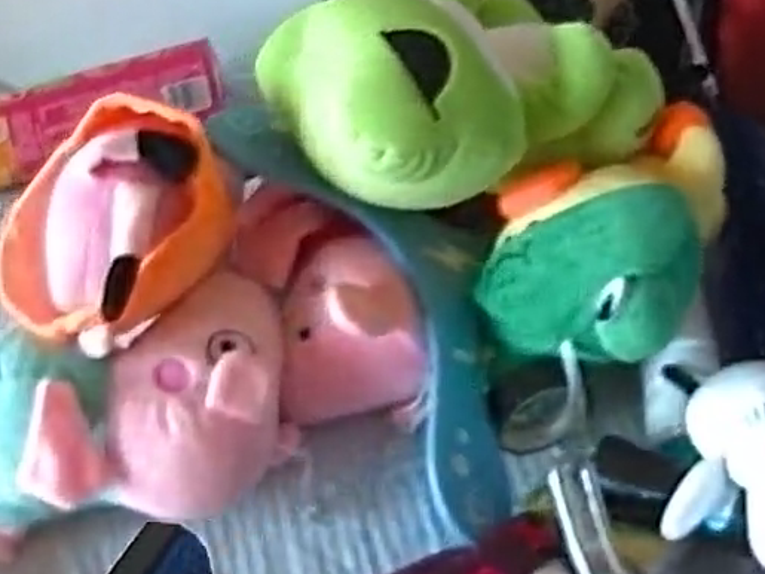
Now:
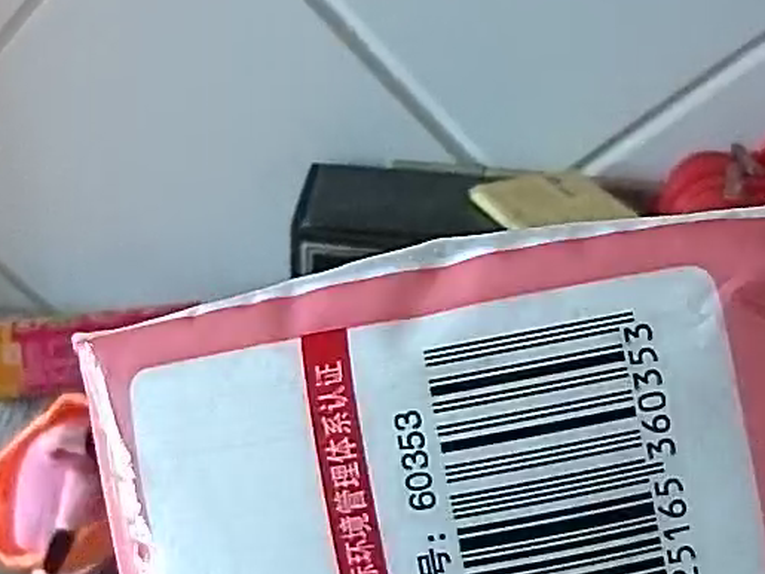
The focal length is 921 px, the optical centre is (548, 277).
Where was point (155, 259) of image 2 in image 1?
[142, 11]
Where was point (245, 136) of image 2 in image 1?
out of view
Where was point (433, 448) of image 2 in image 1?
out of view
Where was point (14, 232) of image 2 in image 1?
out of view
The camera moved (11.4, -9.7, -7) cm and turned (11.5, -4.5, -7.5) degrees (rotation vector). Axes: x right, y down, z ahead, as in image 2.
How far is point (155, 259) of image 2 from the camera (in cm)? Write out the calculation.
In image 1: (142, 11)
Lens distortion: too large to triangulate
Estimated depth ≈ 80.8 cm
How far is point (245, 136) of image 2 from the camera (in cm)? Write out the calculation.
In image 1: out of view, so can't triangulate
Estimated depth ≈ 75.0 cm
